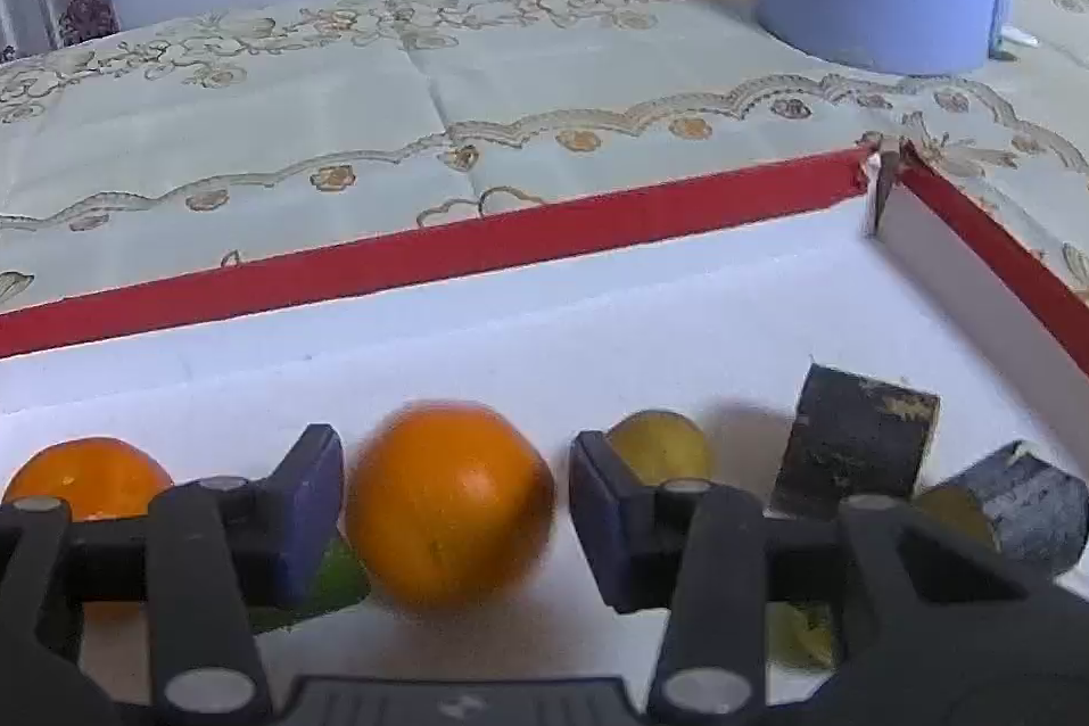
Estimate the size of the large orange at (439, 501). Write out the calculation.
True size ~ 3.6 cm
Edge pixels: (375, 437), (517, 579)
Size in the image = sqrt((517 - 375)**2 + (579 - 437)**2) = 201 px
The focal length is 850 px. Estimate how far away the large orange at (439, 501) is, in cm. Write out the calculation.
Distance = focal length * true size / size in the image = 850 * 3.6 / 201 = 15.2 cm
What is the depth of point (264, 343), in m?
0.242
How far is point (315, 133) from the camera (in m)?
0.380
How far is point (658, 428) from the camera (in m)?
0.184
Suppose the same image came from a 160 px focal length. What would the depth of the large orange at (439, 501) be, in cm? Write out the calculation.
Distance = focal length * true size / size in the image = 160 * 3.6 / 201 = 2.9 cm
